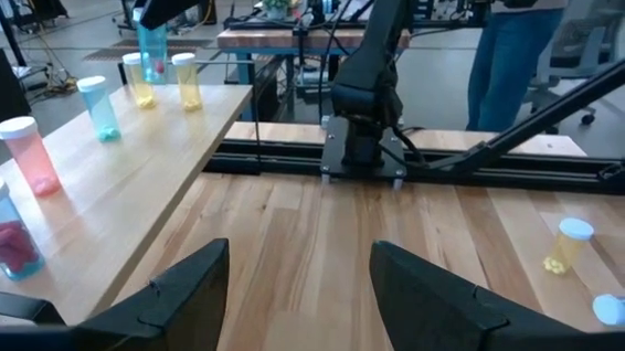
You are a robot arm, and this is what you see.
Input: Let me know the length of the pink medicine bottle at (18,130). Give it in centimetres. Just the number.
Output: 6.4
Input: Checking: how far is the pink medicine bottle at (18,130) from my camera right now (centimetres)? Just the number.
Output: 26.3
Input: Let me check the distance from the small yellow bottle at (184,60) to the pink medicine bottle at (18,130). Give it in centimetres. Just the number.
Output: 21.0
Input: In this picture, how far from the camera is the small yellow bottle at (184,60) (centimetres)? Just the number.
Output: 41.9
